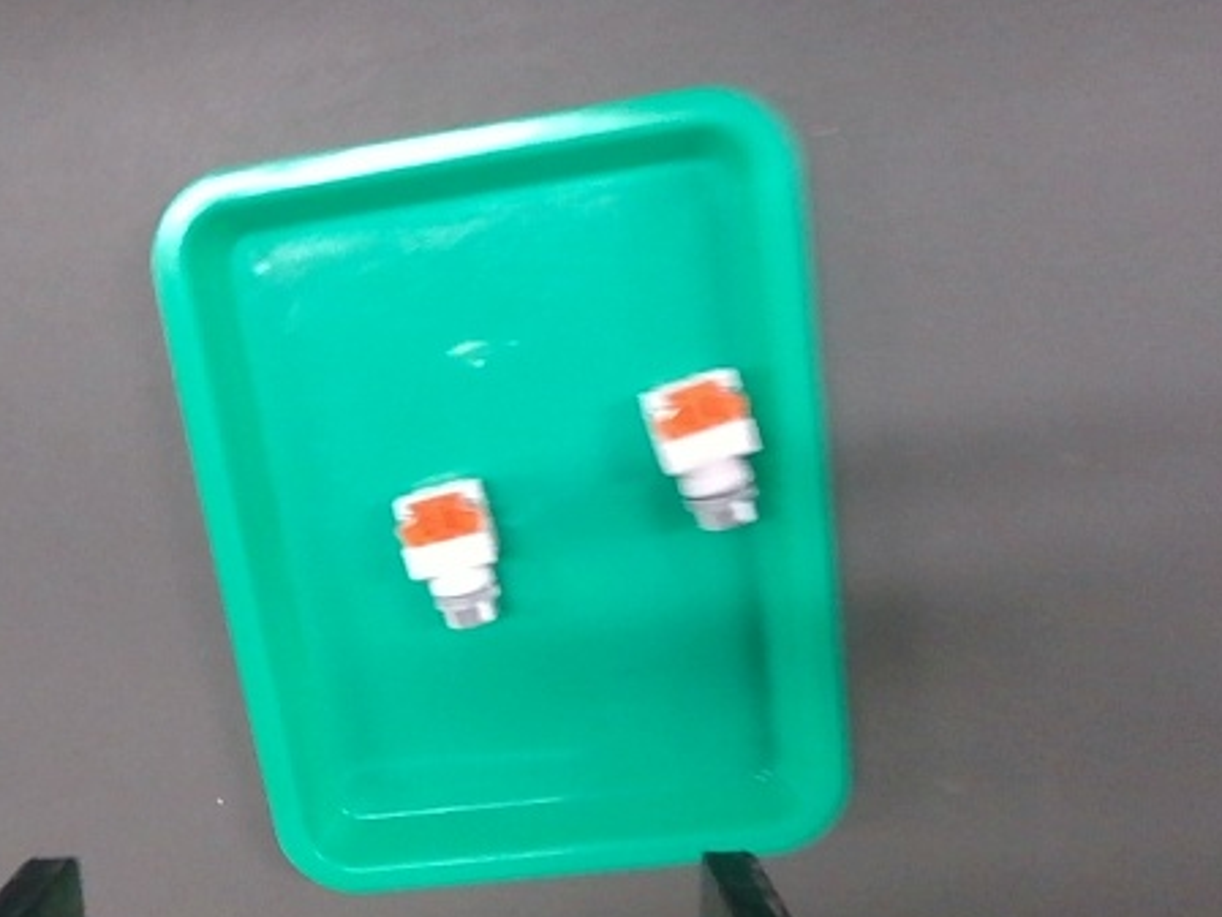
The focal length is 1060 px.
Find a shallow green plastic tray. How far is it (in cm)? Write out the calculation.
Pixel: (395, 317)
Edge pixels: (467, 131), (554, 871)
Size in the image = √((554 − 467)² + (871 − 131)²) = 745 px
Actual size ≈ 33.2 cm
Depth = focal length × actual size / size in the image = 1060 × 33.2 / 745 = 47.2 cm
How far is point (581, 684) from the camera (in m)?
0.498
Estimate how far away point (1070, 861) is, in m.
0.499
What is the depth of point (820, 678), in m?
0.458
